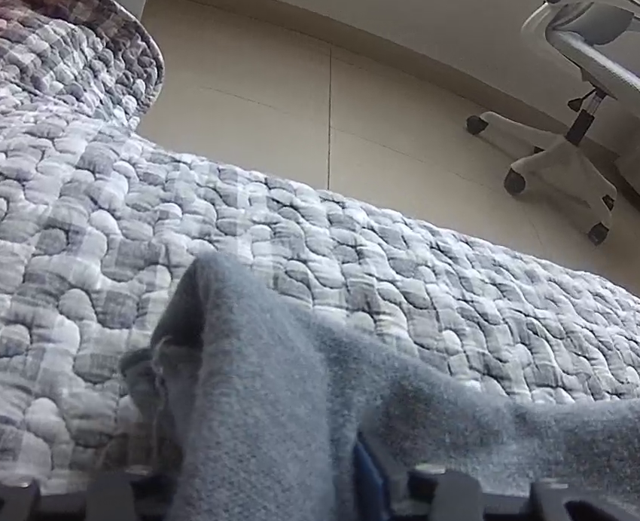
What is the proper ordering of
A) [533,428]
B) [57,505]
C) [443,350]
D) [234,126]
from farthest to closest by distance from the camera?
[234,126] > [443,350] > [533,428] > [57,505]

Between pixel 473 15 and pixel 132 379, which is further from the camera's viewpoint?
pixel 473 15

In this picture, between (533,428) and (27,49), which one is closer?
(533,428)

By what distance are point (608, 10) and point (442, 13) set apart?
64.6cm

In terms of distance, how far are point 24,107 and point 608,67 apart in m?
1.49

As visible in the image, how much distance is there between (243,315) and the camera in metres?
0.14

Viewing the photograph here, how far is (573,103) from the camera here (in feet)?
4.74

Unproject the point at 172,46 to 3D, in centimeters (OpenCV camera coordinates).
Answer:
(-40.9, -61.6, 148.6)

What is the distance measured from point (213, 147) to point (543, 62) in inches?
57.62

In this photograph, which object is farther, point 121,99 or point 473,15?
point 473,15

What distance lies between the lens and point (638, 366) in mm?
315

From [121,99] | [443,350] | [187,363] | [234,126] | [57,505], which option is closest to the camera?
[57,505]

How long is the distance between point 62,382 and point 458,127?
1762 mm

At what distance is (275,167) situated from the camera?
3.837 feet

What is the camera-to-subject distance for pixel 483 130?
70.86 inches

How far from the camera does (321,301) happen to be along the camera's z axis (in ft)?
0.82

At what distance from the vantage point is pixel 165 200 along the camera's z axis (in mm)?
268

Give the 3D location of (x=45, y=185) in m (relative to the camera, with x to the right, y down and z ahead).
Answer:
(-0.120, -0.035, 0.227)

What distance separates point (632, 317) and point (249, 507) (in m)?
0.36

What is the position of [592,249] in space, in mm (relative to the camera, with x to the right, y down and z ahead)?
(787, -44, 1495)

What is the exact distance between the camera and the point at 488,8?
6.126 ft

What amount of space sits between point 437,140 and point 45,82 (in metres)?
1.37

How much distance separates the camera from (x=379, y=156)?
4.552ft
